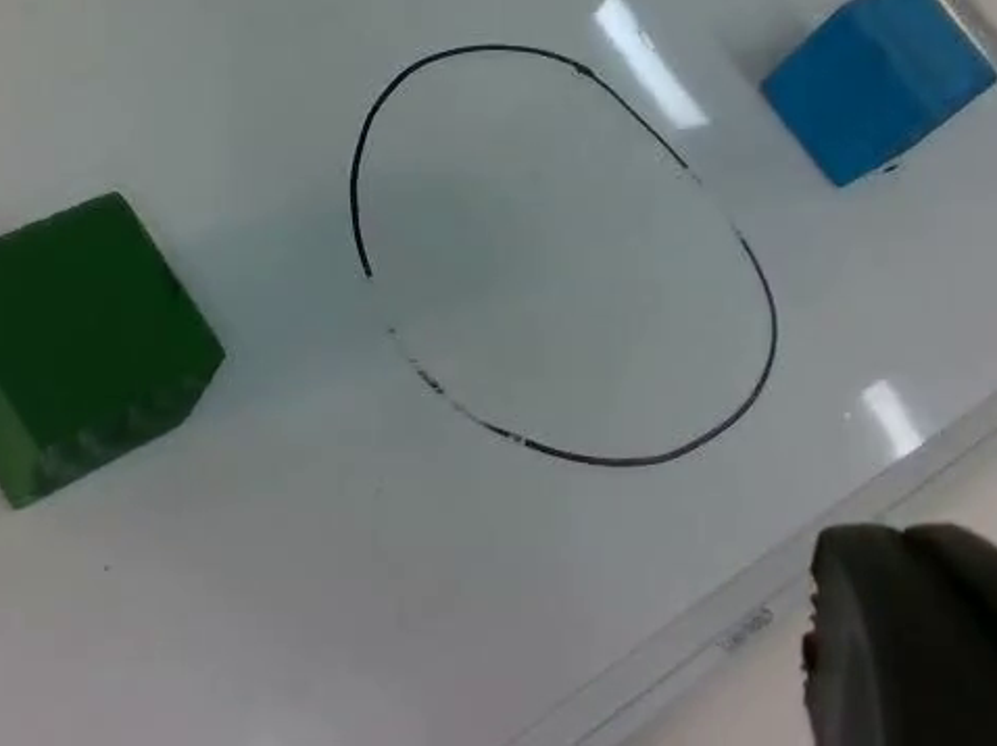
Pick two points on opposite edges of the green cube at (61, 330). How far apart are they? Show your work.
Physical size ≈ 6.2 cm
Edge pixels: (11, 234), (125, 452)
Apparent size = √((125 − 11)² + (452 − 234)²) = 246 px
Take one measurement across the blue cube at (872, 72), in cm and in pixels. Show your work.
Physical size ≈ 5.3 cm
Edge pixels: (830, 19), (923, 137)
Apparent size = √((923 − 830)² + (137 − 19)²) = 150 px
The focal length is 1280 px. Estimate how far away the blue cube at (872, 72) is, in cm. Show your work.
Distance = focal length × physical size ÷ apparent size = 1280 × 5.3 ÷ 150 = 45.2 cm
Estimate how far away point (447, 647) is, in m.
0.344
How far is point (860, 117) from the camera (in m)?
0.465
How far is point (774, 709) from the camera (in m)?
0.372
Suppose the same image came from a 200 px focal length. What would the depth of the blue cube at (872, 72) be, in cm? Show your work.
Distance = focal length × physical size ÷ apparent size = 200 × 5.3 ÷ 150 = 7.1 cm
